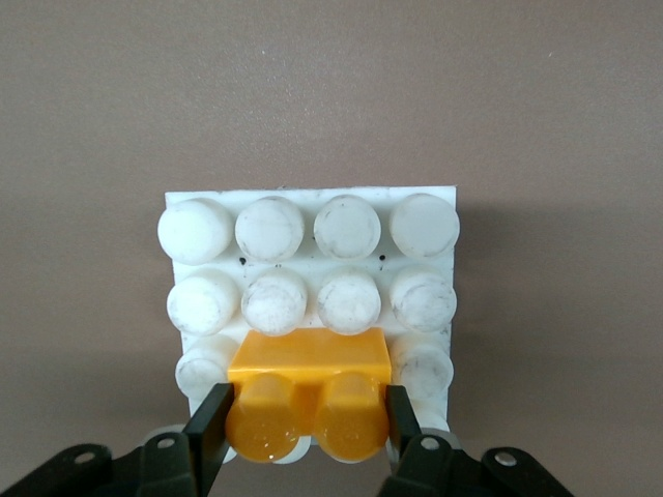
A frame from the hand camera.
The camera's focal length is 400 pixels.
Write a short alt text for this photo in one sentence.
A black gripper with a yellow-orange block between its fingers, over a white studded piece on a plain brownish surface.
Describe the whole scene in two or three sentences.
Two black gripper fingers are on either side of a shiny yellow-orange block with rounded studs. The block is over a white piece covered in rows of round studs, which has some dark marks on it. The surface around them is plain and brownish-grey.
Estimate the camera's range to the yellow block at [310, 400]. Tell me briefly.
About 15 cm.
Estimate the real-world distance between the spot at pixel [73, 369] and the spot at pixel [466, 265]. Tell me briefly.
~20 cm
Report the point-to-point distance between the spot at pixel [351, 243] and the yellow block at [310, 400]. Tell me briefly.
I get 6 cm.
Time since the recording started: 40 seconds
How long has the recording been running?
40 seconds
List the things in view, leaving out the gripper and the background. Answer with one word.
Blocks
